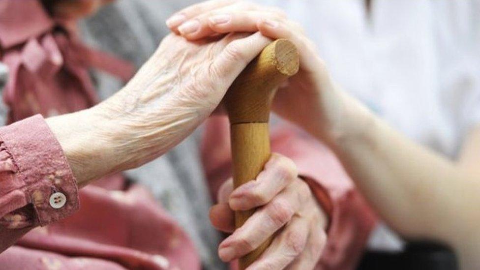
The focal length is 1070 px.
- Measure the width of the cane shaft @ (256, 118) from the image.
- 0.028 m
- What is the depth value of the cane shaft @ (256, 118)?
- 0.753 m
